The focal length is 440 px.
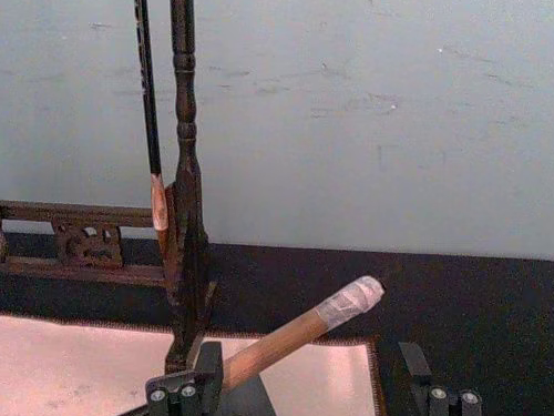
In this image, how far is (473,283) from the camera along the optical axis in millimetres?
406

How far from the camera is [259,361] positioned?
8.16 inches

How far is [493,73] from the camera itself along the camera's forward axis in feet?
1.29

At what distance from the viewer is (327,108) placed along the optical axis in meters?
0.42

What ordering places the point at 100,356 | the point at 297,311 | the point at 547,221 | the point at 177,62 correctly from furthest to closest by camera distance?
the point at 547,221, the point at 297,311, the point at 100,356, the point at 177,62

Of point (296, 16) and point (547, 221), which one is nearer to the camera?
point (296, 16)

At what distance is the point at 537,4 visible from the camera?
1.203 ft

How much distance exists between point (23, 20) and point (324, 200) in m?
0.34

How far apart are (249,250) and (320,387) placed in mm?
201

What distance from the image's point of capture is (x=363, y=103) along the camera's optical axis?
0.41m

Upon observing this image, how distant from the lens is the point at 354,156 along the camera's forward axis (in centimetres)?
43.7

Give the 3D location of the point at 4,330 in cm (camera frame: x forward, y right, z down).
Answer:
(34.1, -21.2, 9.5)

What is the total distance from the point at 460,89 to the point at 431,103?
28 mm

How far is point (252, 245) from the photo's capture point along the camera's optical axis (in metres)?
0.48

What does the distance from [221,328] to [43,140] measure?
0.28 metres

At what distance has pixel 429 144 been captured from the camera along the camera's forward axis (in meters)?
0.42

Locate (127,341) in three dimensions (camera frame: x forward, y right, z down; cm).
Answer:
(33.2, -11.3, 10.1)

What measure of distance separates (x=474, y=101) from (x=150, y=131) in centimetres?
30.0

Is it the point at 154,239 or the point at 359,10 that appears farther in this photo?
the point at 154,239

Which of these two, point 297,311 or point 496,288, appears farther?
point 496,288

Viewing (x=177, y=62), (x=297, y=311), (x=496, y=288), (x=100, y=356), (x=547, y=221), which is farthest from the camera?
(x=547, y=221)

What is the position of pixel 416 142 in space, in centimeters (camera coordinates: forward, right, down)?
(42.5, 13.6, -6.4)

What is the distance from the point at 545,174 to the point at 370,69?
8.05 inches
